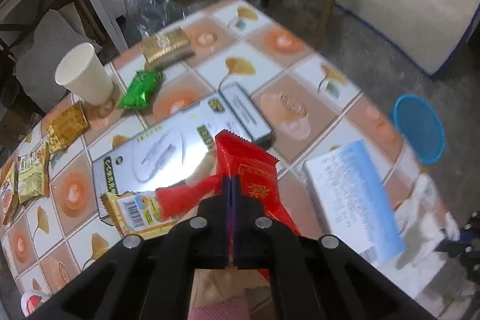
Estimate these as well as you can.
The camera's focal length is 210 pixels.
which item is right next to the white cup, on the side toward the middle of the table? a shiny green packet
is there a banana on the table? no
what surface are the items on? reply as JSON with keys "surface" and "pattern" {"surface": "table", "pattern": "tile-like squares"}
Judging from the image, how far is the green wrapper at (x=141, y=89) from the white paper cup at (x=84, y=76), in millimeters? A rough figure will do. 85 mm
